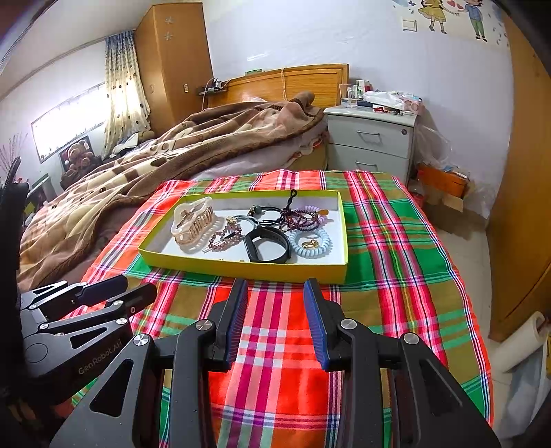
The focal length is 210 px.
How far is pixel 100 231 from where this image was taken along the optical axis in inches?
17.16

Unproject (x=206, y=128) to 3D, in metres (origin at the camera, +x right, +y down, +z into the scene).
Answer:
(-0.394, -0.601, 1.096)

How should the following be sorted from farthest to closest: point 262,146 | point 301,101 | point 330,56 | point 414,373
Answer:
1. point 330,56
2. point 301,101
3. point 262,146
4. point 414,373

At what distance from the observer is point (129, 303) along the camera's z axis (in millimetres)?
122

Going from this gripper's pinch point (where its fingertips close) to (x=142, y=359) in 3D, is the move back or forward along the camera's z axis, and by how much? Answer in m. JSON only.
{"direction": "back", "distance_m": 0.075}

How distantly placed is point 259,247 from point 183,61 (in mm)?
2203

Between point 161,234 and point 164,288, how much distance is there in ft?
0.355

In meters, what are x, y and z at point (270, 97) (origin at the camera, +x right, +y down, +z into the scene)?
(-0.025, -1.005, 1.371)

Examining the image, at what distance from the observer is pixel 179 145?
0.999m

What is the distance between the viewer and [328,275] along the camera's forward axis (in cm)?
21.2

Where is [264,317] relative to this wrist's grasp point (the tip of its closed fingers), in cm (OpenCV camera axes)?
(-1.1, 5.0, 7.2)

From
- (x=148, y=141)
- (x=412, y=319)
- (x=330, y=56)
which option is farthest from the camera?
(x=148, y=141)

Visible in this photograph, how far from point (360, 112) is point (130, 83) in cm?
254.3

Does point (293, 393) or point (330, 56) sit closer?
point (293, 393)

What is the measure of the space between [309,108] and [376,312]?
3.292 ft

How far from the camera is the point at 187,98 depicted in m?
1.653

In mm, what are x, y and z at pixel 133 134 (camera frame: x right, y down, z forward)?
(-1694, -1158, 1939)

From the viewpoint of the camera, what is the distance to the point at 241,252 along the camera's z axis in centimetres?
27.6

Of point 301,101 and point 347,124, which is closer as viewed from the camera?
point 347,124

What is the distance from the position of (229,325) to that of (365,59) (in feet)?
4.781

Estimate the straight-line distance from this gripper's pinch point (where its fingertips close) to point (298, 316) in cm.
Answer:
8.7

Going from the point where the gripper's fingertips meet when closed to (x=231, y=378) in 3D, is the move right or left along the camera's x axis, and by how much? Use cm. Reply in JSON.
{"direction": "left", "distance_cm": 3.9}

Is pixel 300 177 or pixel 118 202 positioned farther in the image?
pixel 118 202

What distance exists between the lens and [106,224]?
0.452 metres

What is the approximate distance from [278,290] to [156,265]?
0.179 meters

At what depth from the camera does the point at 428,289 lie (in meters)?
0.188

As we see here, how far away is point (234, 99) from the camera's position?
160.4cm
